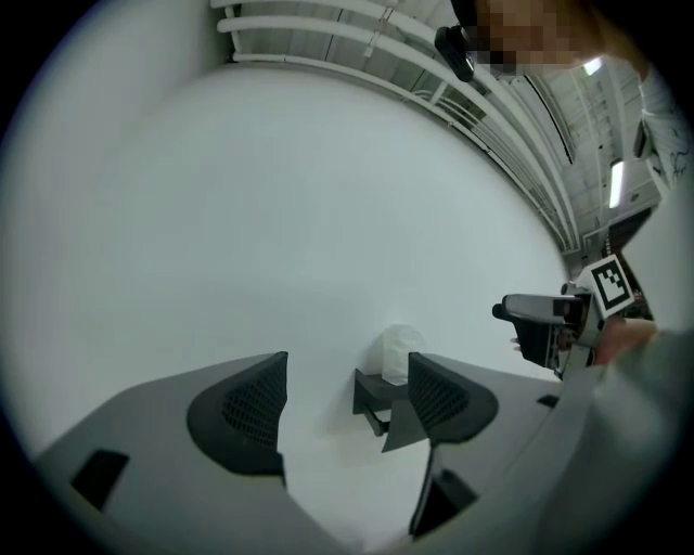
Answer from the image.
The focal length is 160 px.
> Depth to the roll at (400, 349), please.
0.25 m.
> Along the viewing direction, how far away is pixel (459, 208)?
0.53 m.
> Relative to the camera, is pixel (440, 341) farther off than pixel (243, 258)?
Yes.
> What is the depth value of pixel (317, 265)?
0.31 m.
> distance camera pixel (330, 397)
0.25 m.
